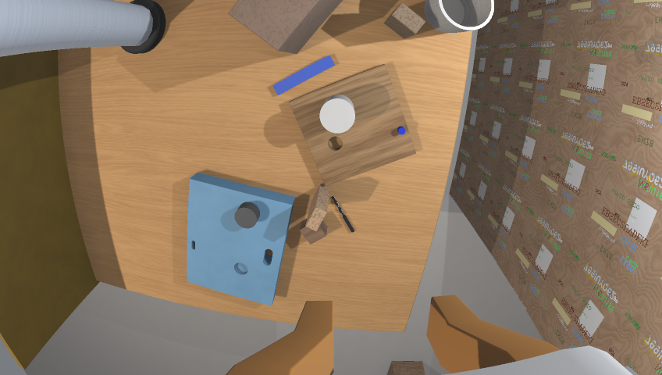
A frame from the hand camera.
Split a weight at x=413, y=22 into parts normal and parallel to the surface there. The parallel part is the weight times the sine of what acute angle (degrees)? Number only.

0

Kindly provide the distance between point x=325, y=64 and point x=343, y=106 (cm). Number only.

8

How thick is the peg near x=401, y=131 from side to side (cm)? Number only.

1

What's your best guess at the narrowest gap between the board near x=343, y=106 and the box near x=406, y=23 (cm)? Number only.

5

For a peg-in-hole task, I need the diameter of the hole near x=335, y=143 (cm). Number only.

2

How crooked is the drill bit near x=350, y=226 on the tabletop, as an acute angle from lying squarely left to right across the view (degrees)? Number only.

61

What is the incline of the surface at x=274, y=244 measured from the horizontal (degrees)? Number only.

0

